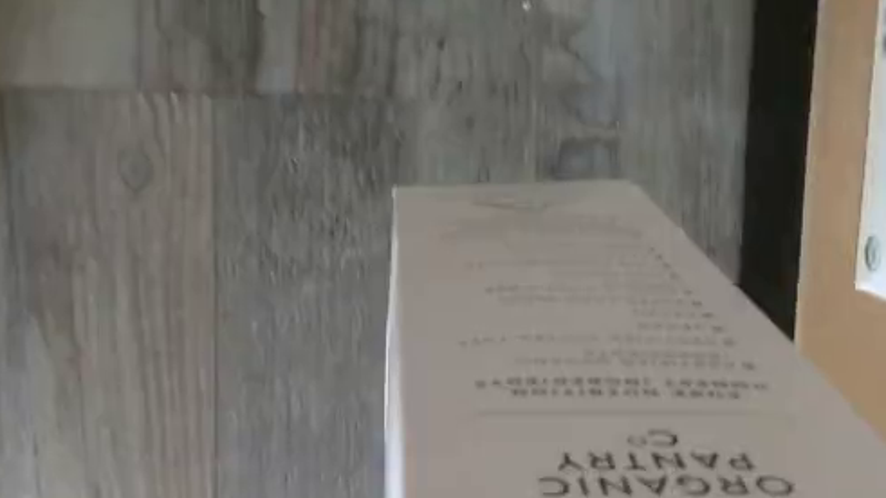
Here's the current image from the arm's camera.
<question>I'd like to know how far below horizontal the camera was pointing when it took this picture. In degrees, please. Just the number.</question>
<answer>79</answer>
